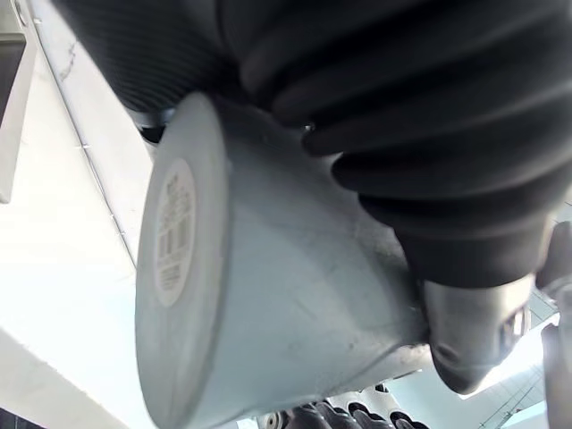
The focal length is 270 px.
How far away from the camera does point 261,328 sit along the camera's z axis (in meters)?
0.066

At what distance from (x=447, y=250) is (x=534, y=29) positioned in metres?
0.045

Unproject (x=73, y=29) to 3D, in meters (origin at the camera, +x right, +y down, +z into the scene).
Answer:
(-0.051, -0.045, 0.062)

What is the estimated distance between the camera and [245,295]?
6.4cm

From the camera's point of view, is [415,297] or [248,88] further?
[415,297]

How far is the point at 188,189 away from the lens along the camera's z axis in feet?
0.241

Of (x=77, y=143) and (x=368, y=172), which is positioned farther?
(x=77, y=143)

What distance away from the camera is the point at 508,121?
4.7cm

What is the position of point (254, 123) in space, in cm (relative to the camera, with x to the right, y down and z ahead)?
(-1.0, -2.6, 7.0)

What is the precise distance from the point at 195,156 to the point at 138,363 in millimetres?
75

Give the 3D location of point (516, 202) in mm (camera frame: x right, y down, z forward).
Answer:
(46, -4, 56)

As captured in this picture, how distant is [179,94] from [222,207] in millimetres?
42

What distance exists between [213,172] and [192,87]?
29 millimetres

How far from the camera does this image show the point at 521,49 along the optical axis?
44 millimetres

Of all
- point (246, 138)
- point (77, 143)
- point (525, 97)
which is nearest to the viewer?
point (525, 97)

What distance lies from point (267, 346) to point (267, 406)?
2.0 centimetres

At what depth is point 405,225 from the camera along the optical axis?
0.215 ft

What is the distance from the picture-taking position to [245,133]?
0.223 ft

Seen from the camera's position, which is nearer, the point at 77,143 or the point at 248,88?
the point at 248,88

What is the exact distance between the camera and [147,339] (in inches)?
3.47

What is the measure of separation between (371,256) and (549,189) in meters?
0.042

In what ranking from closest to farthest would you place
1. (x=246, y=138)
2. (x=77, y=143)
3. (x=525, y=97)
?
(x=525, y=97), (x=246, y=138), (x=77, y=143)

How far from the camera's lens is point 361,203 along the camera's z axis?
7.2 centimetres
